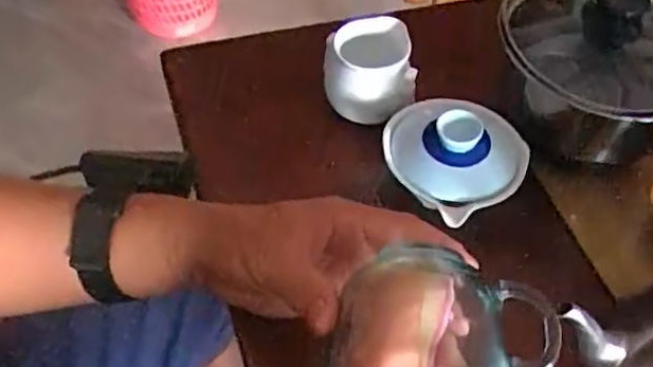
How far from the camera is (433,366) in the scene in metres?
0.299

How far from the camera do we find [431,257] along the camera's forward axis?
336 millimetres

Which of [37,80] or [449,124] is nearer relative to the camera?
[449,124]

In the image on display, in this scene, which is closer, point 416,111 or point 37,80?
point 416,111

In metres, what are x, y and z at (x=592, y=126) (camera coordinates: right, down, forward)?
(0.198, -0.043, 0.480)

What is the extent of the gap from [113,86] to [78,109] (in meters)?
0.100

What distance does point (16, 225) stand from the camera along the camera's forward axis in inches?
16.60

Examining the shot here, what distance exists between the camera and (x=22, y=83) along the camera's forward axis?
159.3cm

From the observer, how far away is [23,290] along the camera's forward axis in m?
0.430

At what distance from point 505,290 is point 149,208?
0.223 m

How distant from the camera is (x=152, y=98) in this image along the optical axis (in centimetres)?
157.3

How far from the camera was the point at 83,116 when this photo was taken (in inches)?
63.01

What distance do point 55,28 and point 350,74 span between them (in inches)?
50.73

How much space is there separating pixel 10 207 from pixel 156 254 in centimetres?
9.2

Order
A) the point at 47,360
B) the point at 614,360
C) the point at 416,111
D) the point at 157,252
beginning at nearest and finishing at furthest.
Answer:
the point at 614,360 < the point at 157,252 < the point at 416,111 < the point at 47,360

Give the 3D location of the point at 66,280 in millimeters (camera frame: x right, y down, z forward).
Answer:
(-159, 60, 425)

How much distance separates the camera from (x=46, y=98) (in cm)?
159.8

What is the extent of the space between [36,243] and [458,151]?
0.902 feet

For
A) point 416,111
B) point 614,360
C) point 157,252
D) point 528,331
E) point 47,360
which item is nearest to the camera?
point 528,331

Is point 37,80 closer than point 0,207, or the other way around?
point 0,207

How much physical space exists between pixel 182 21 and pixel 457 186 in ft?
3.823

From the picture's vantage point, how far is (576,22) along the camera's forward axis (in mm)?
530

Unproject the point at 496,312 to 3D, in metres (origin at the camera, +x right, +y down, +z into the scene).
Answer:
(0.091, 0.068, 0.344)
